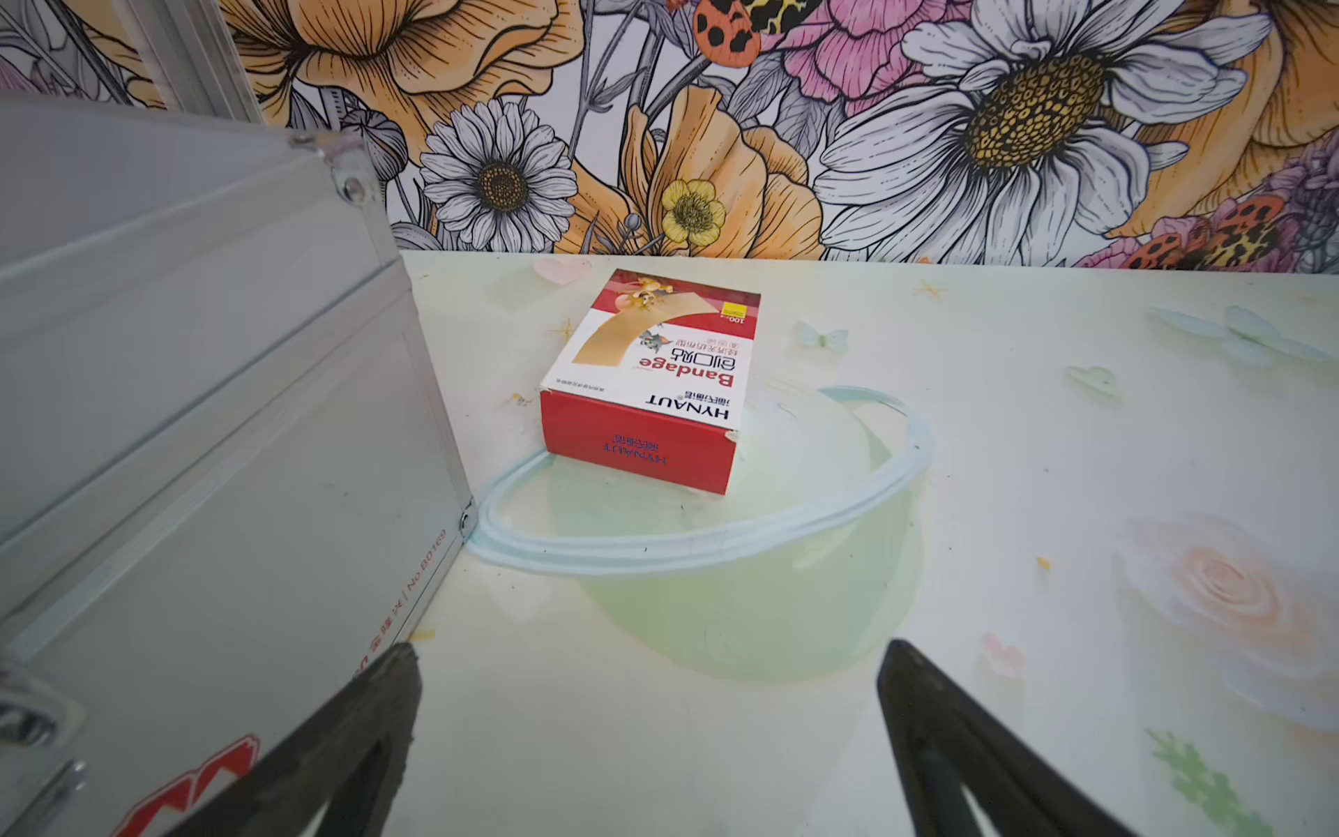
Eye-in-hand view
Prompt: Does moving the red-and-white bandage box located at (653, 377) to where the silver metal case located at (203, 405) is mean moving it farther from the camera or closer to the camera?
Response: closer

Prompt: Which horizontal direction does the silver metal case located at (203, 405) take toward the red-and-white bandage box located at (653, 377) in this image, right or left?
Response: right

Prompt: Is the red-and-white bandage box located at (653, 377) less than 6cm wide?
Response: no

